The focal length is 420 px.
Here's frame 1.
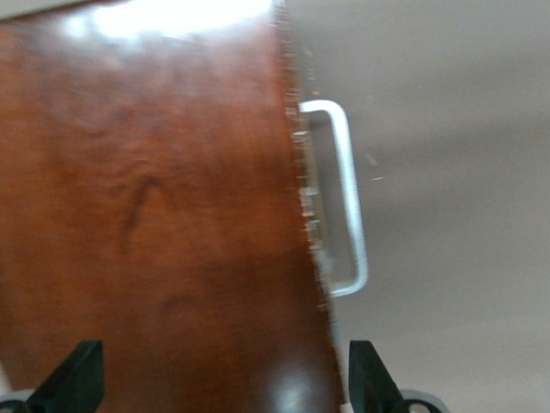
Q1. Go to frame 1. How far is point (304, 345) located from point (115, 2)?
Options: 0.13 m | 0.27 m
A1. 0.27 m

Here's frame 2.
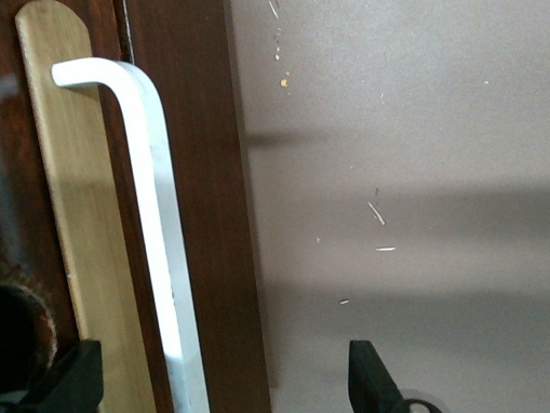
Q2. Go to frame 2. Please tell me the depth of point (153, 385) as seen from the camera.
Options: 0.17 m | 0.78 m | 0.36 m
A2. 0.17 m

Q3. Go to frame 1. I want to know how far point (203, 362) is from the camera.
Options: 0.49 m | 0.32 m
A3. 0.32 m

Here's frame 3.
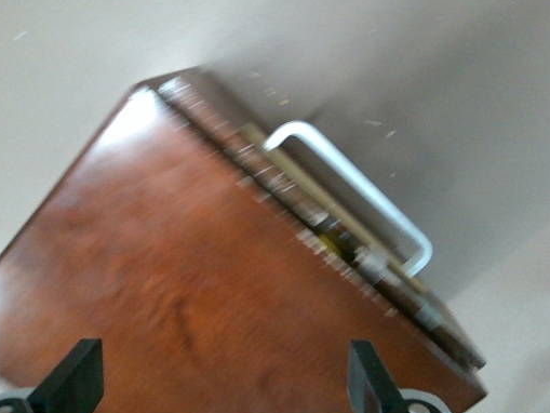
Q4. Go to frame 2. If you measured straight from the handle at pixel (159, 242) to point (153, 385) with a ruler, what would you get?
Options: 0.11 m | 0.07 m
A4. 0.07 m

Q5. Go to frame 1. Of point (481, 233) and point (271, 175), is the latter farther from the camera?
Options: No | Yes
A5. No

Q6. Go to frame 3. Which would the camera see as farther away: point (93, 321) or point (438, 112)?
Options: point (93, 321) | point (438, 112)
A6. point (438, 112)

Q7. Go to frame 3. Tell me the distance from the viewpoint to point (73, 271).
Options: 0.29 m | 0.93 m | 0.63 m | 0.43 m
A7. 0.29 m

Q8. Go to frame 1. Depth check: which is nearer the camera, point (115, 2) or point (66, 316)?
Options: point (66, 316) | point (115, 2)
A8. point (115, 2)

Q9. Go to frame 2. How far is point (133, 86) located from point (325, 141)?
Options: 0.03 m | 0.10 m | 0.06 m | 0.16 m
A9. 0.16 m

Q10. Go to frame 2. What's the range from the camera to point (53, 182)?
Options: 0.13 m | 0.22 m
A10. 0.13 m

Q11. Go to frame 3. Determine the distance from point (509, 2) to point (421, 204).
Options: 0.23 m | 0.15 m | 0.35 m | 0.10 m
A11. 0.23 m

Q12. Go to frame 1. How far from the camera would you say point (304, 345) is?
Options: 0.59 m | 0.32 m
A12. 0.32 m

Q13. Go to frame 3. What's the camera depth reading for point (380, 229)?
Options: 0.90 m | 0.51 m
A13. 0.51 m

